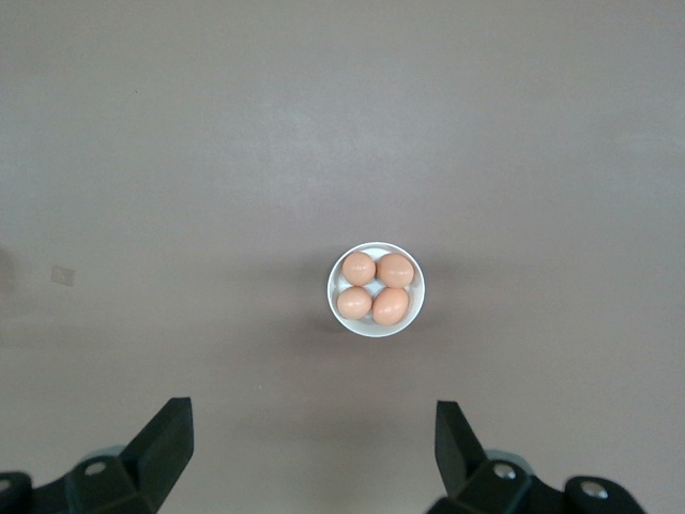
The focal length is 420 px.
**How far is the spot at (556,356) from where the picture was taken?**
about 0.575m

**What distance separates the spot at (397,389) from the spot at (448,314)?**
about 0.128m

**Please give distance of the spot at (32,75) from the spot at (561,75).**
about 0.665m

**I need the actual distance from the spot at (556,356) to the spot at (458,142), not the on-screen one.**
about 0.324m

